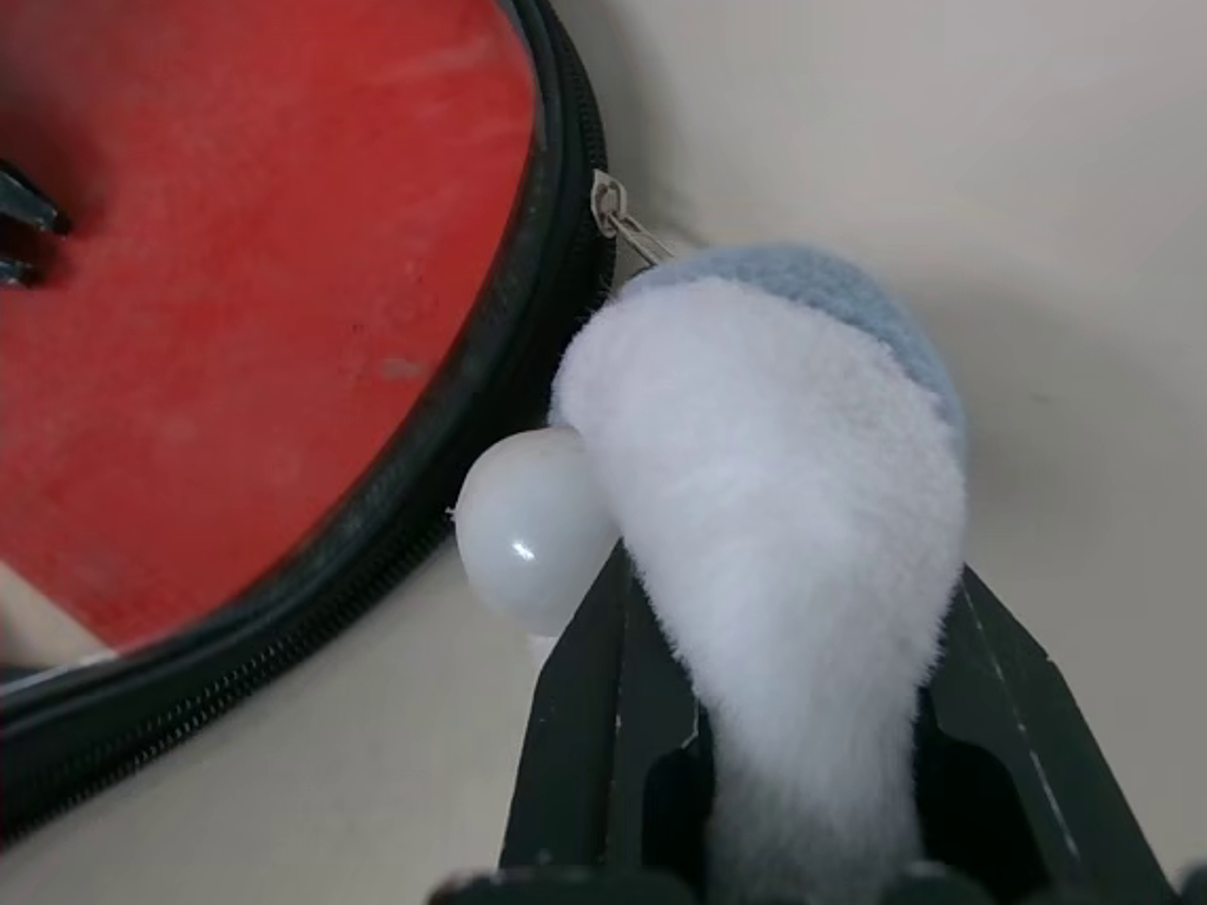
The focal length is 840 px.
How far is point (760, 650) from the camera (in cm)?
6.2
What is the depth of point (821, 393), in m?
0.070
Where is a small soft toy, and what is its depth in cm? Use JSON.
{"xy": [756, 414], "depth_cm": 6.8}
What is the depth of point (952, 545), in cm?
7.0
